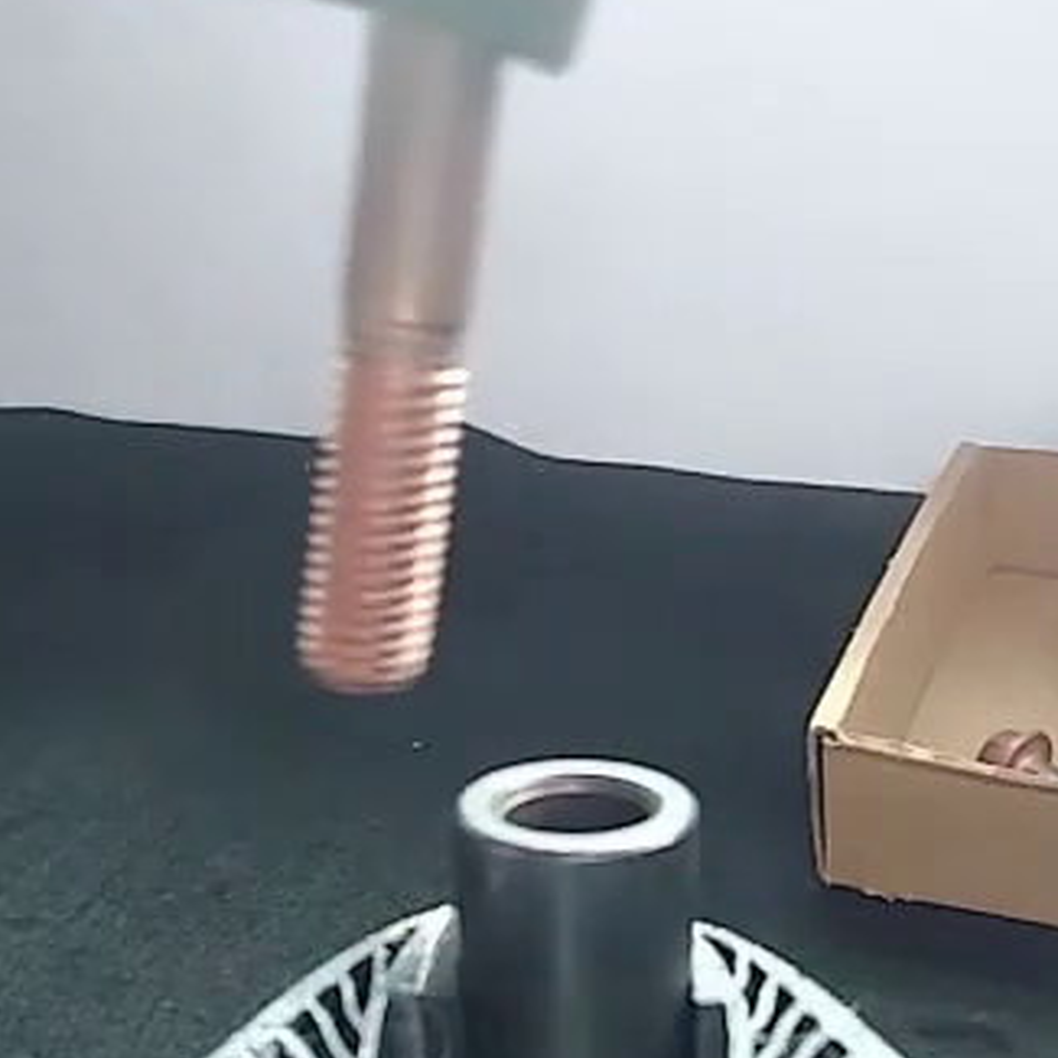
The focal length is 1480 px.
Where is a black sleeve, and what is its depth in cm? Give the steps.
Pixel: (574, 997)
Edge pixels: (460, 1005), (691, 1005)
Size in pixels = 691 − 460 = 231 px
Physical size ≈ 1.9 cm
Depth = focal length × physical size / size in pixels = 1480 × 1.9 / 231 = 12.2 cm
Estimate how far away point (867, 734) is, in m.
0.33
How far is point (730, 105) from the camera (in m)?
0.43
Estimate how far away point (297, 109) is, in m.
0.48
